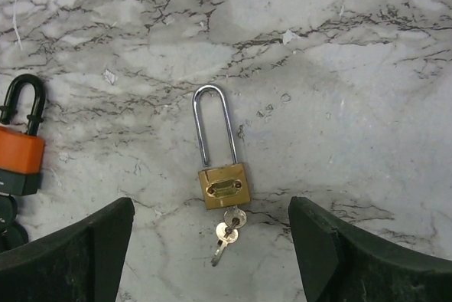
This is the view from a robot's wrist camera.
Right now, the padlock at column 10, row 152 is 0.153 m from the gripper tips.
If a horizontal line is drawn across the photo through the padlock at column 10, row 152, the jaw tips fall below it.
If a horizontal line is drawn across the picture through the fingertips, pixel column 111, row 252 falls below it.
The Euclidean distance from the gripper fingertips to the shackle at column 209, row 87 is 0.082 m.
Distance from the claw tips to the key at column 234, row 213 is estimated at 0.055 m.
